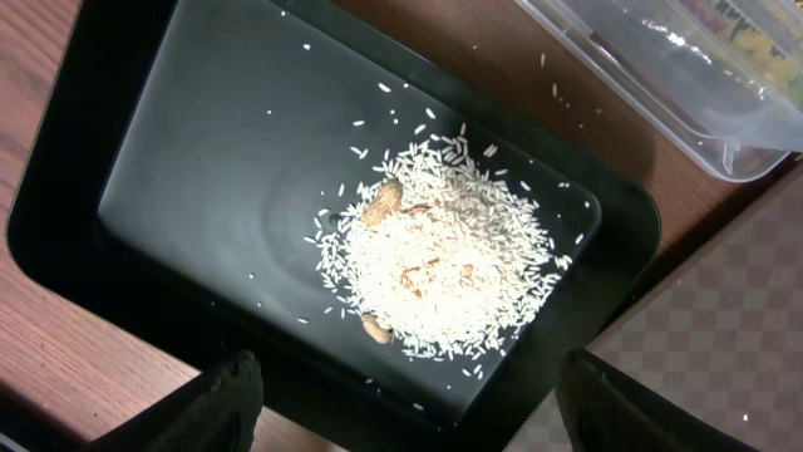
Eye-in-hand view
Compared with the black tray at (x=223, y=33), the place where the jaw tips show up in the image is lower.
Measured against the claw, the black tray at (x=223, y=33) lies left.
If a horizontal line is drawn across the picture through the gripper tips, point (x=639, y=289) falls above it.
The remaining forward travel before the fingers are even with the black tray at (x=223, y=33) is 0.160 metres.
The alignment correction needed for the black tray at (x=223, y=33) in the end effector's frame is 0.093 metres left and 0.070 metres up.
